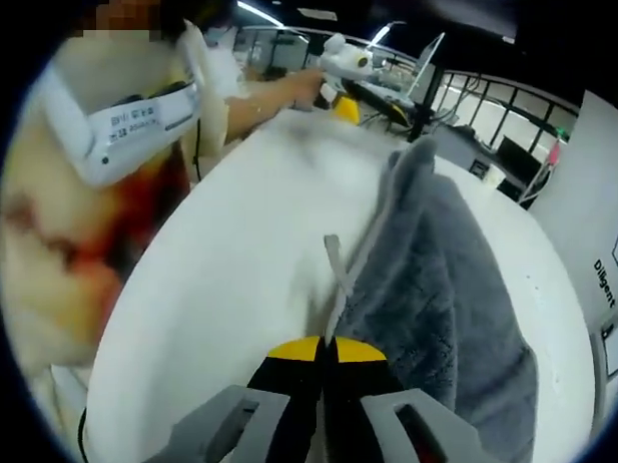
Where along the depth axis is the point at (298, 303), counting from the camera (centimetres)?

15.8 centimetres

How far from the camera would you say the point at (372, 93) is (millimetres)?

322 millimetres

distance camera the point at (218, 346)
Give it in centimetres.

12.1 centimetres

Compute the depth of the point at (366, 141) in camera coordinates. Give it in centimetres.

46.9 centimetres

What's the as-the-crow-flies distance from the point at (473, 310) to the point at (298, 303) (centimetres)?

18.9 centimetres

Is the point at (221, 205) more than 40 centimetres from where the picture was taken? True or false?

false

